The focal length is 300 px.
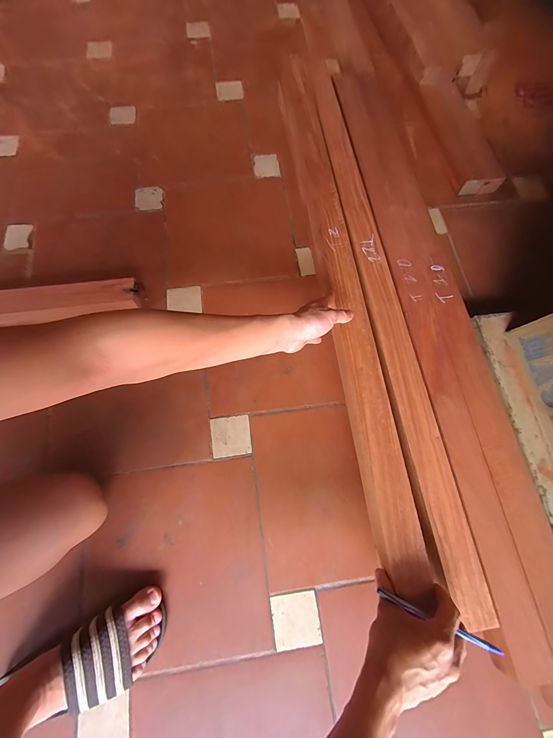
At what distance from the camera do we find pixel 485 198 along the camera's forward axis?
78.3cm

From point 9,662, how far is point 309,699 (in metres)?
0.457

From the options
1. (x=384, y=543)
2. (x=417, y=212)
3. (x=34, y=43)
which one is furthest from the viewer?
(x=34, y=43)

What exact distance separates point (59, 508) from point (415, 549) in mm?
499

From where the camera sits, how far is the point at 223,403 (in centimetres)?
59.9

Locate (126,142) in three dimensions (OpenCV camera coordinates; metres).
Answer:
(-0.399, -0.603, 0.804)

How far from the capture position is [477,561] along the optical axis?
1.391 feet

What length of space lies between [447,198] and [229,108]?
0.665 meters

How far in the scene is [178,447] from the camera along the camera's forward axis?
574mm

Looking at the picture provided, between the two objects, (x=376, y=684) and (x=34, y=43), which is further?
(x=34, y=43)

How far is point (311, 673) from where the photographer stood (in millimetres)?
472

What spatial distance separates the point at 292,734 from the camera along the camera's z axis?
0.444m

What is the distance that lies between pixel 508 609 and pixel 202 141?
45.70 inches

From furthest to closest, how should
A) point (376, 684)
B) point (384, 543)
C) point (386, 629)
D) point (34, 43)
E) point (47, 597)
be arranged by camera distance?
point (34, 43) → point (47, 597) → point (384, 543) → point (386, 629) → point (376, 684)

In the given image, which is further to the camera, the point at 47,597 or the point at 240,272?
the point at 240,272

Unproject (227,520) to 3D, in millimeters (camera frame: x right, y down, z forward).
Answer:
(-86, 267, 535)

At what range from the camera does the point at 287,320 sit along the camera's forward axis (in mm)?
422

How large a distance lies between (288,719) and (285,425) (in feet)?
1.436

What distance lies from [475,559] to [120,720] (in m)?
0.567

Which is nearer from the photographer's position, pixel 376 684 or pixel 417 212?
pixel 376 684

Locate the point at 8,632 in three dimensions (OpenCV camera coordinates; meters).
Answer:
(-0.425, 0.418, 0.480)

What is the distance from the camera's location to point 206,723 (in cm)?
46.1

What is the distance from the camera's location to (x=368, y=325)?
1.754 ft
